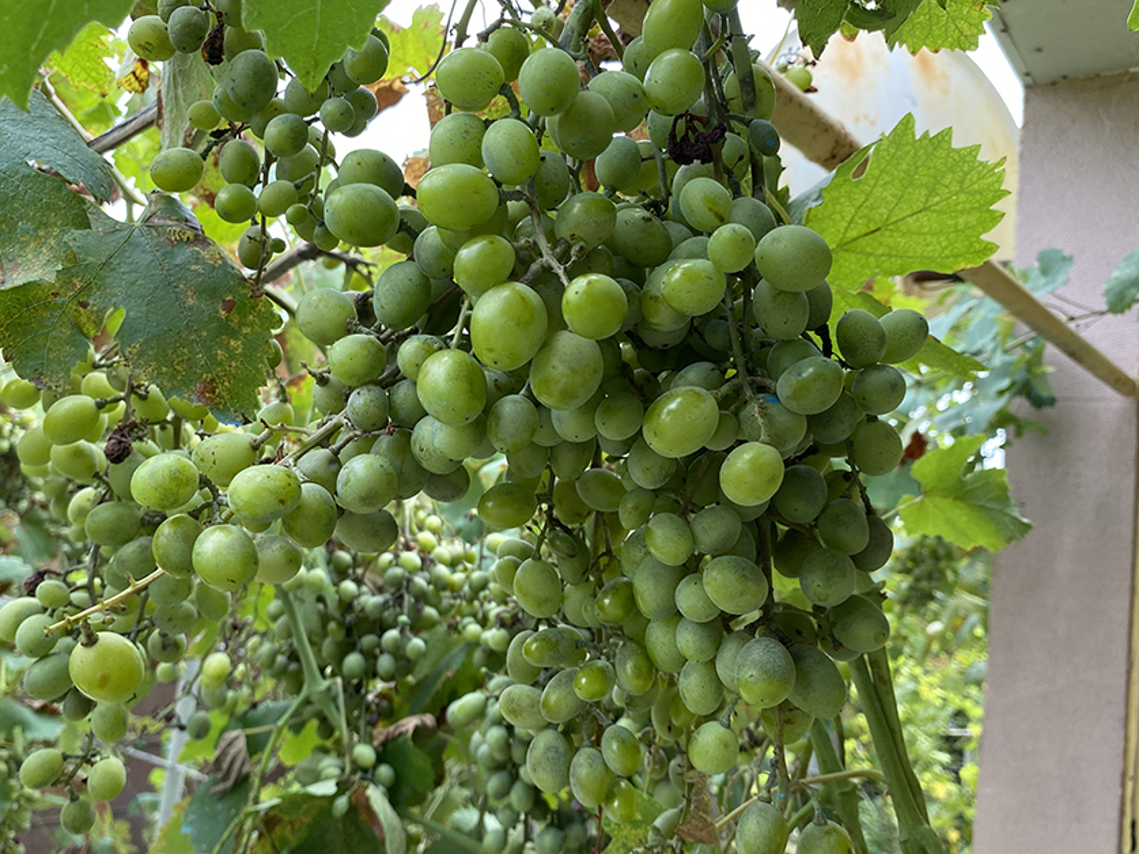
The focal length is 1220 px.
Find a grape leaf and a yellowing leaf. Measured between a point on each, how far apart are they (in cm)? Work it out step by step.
Grape leaf: at (158, 305), depth ≈ 34.4 cm
Yellowing leaf: at (909, 207), depth ≈ 35.8 cm
Gap across the image ≈ 21.7 cm
Depth gap = 35.8 − 34.4 = 1.4 cm
Distance = √(gap across the image² + depth gap²) = √(21.7² + 1.4²) = 21.7 cm
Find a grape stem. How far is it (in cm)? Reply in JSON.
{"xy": [105, 603], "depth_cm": 28.4}
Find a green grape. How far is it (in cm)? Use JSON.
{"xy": [793, 259], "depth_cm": 26.0}
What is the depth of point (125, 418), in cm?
37.3
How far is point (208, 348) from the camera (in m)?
0.342
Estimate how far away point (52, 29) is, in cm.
22.4
